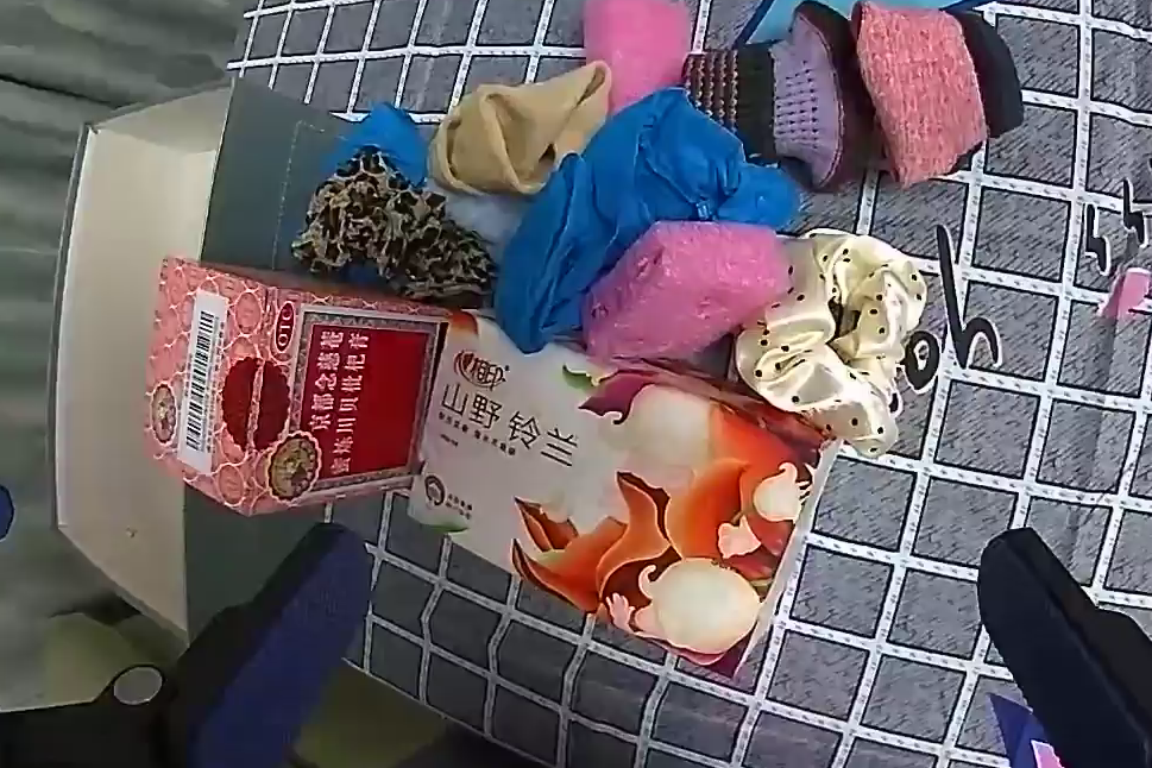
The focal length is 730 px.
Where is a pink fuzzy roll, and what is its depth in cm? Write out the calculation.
Pixel: (687, 287)
Endpoints: (591, 291), (786, 291)
Size in pixels = 786 - 591 = 195 px
Real size ≈ 6.6 cm
Distance = focal length × real size / size in pixels = 730 × 6.6 / 195 = 24.7 cm
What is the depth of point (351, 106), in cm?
38.8
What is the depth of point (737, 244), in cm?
22.7
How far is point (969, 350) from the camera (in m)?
0.27
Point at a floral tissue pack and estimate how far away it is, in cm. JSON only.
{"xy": [640, 495], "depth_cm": 24.2}
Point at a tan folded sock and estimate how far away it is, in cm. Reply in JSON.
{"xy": [515, 138], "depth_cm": 26.5}
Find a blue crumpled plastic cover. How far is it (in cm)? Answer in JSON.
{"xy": [628, 209], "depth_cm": 24.1}
